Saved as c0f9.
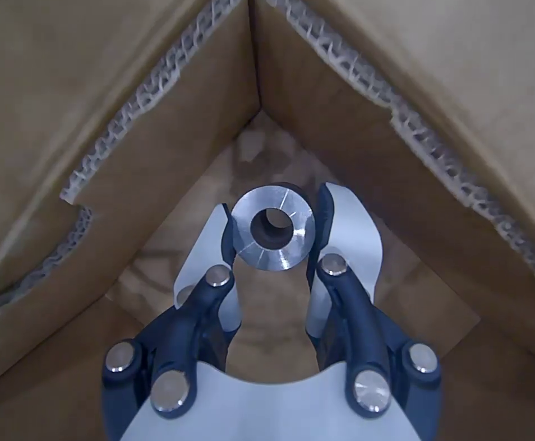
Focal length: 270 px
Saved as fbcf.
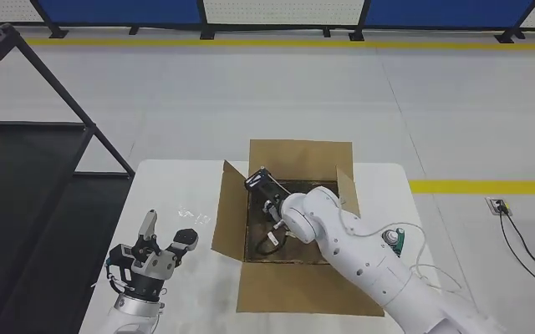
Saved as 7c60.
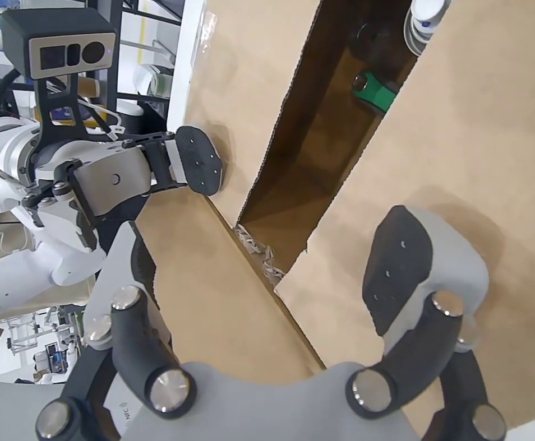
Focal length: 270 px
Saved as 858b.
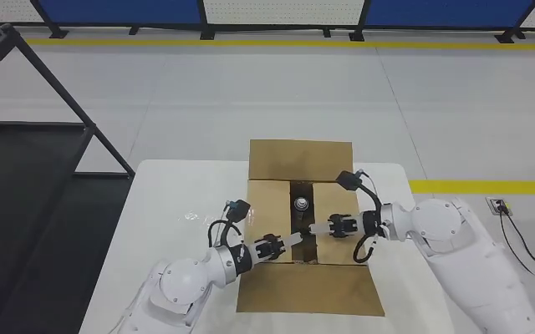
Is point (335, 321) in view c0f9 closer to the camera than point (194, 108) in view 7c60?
Yes
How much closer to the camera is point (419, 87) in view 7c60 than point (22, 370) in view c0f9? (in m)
0.065 meters
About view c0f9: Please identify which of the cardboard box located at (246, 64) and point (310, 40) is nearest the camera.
Point (310, 40)
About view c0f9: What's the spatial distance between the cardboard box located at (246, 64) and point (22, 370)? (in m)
0.205 meters
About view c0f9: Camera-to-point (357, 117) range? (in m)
0.098 meters
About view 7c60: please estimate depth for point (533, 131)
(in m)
0.071 meters
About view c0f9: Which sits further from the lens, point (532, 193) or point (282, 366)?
Point (282, 366)
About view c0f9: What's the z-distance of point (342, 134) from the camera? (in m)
0.127 meters
